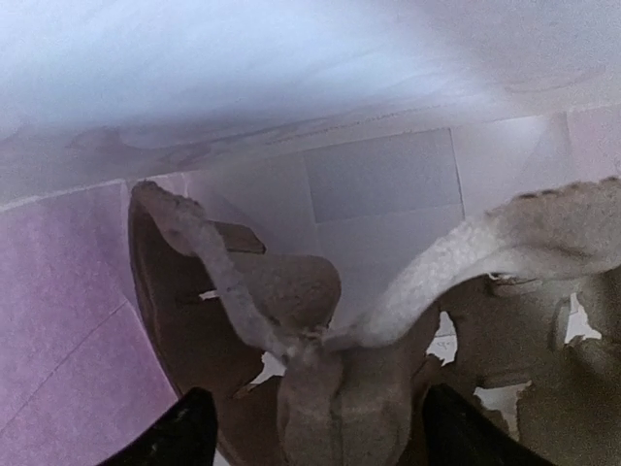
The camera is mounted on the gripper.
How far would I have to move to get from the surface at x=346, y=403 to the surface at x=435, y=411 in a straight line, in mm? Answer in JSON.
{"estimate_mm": 41}
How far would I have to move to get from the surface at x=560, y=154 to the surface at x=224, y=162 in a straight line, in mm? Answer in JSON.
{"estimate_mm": 178}
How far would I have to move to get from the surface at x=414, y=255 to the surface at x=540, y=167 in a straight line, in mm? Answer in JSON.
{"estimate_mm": 82}
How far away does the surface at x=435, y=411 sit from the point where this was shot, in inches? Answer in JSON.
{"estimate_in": 3.4}
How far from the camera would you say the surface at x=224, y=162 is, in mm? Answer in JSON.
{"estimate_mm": 168}
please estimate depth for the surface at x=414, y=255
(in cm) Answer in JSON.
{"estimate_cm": 15.9}
